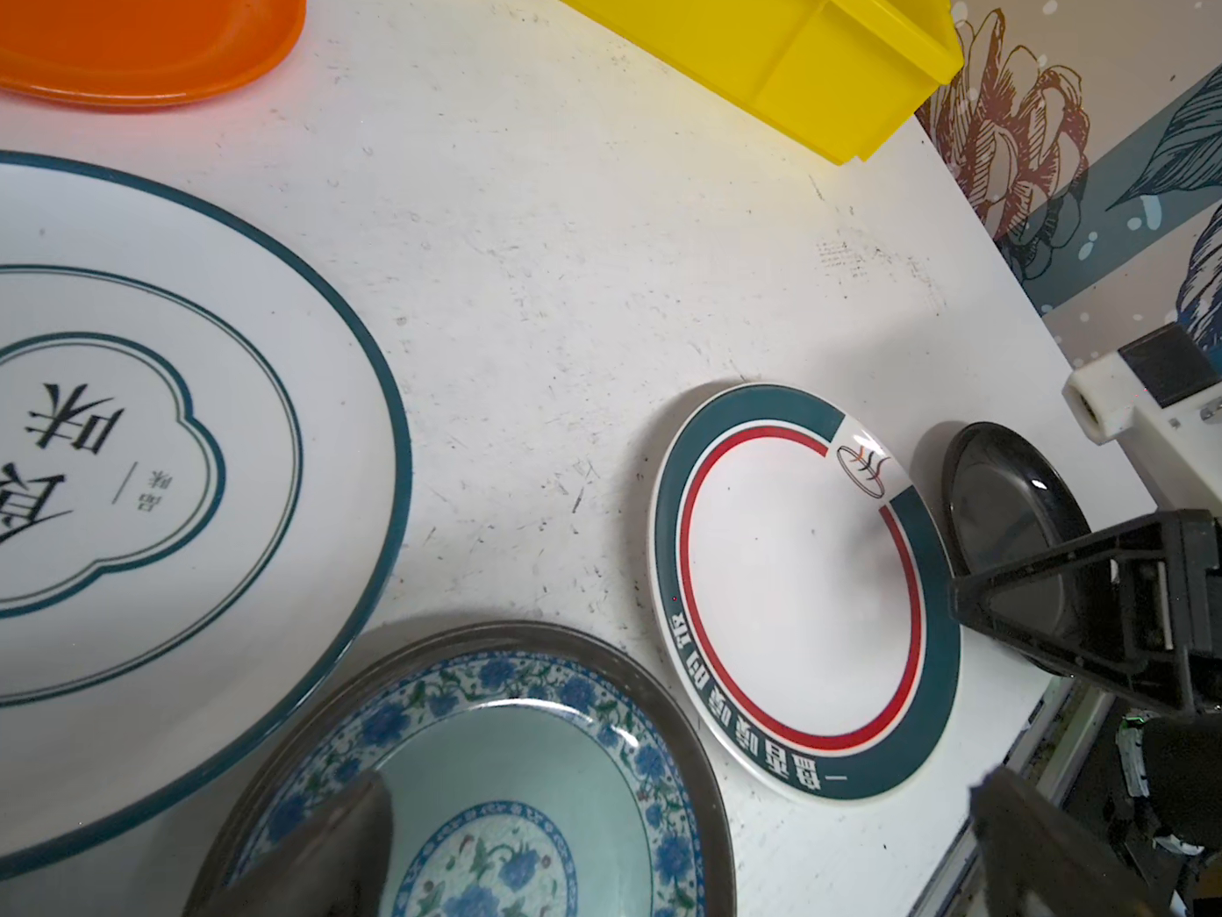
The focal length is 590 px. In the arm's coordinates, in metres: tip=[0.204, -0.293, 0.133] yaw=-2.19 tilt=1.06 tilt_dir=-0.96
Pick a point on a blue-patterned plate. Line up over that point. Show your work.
Blue-patterned plate: pixel (558, 876)
Going straight down, the gripper lands at: (489, 799)
Offset right in the image ≈ 0.025 m
Offset up in the image ≈ -0.021 m
Image right, in the arm's axes = (cos(yaw), sin(yaw)) = (cos(-2.19), sin(-2.19)) = (-0.580, -0.814)
Image up, in the arm's axes = (-sin(yaw), cos(yaw)) = (0.814, -0.580)
Move = offset right × image right + offset up × image up = 0.025 × (-0.580, -0.814) + (-0.021) × (0.814, -0.580) = (-0.032, -0.008) m
New position = tip + move = (0.204, -0.293) + (-0.032, -0.008) = (0.172, -0.301) m
Distance to move = √((-0.032)² + (-0.008)²) = 0.033 m
Already lined up (within 0.02 m)? 0.033 ≥ 0.02, so no
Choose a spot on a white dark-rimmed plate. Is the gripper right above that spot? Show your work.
White dark-rimmed plate: pixel (125, 440)
Going straight down, the gripper lands at: (489, 799)
Offset right in the image ≈ -0.118 m
Offset up in the image ≈ 0.085 m
Image right, in the arm's axes = (cos(yaw), sin(yaw)) = (cos(-2.19), sin(-2.19)) = (-0.580, -0.814)
Image up, in the arm's axes = (-sin(yaw), cos(yaw)) = (0.814, -0.580)
Move = offset right × image right + offset up × image up = -0.118 × (-0.580, -0.814) + 0.085 × (0.814, -0.580) = (0.138, 0.047) m
New position = tip + move = (0.204, -0.293) + (0.138, 0.047) = (0.342, -0.246) m
Distance to move = √(0.138² + 0.047²) = 0.146 m
Lined up (within 0.02 m)? 0.146 ≥ 0.02, so no
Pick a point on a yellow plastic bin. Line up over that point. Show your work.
Yellow plastic bin: pixel (816, 31)
Going straight down, the gripper lands at: (489, 799)
Offset right in the image ≈ 0.120 m
Offset up in the image ≈ 0.389 m
Image right, in the arm's axes = (cos(yaw), sin(yaw)) = (cos(-2.19), sin(-2.19)) = (-0.580, -0.814)
Image up, in the arm's axes = (-sin(yaw), cos(yaw)) = (0.814, -0.580)
Move = offset right × image right + offset up × image up = 0.120 × (-0.580, -0.814) + 0.389 × (0.814, -0.580) = (0.247, -0.323) m
New position = tip + move = (0.204, -0.293) + (0.247, -0.323) = (0.451, -0.616) m
Distance to move = √(0.247² + (-0.323)²) = 0.407 m
Already lined up (within 0.02 m)? 0.407 ≥ 0.02, so no
